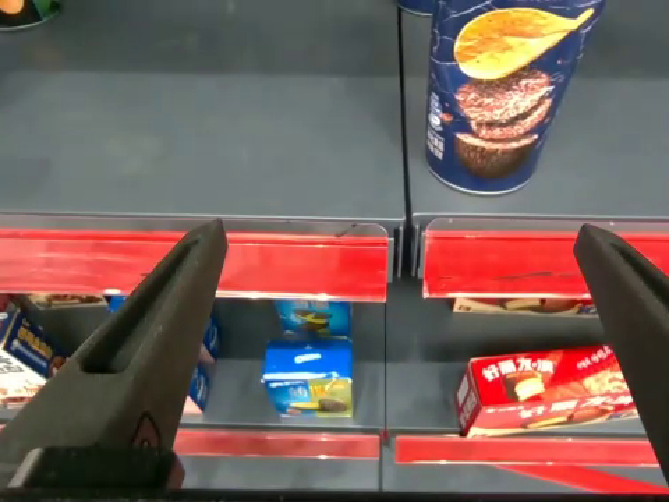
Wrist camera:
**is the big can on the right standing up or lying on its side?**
standing upright

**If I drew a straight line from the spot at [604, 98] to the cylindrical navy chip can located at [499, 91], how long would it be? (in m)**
0.145

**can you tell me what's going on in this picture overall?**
it's a view of grey store-style shelves with red strips along their front edges, holding packaged snacks. there's a lot of empty space, with a few items on the upper level and several boxes on the one below. two dark gripper fingers reach in from the left and right sides.

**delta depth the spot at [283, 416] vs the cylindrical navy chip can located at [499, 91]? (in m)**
0.394

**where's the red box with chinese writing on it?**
it's on the lower shelf at the right, to the right of the blue oreo box.

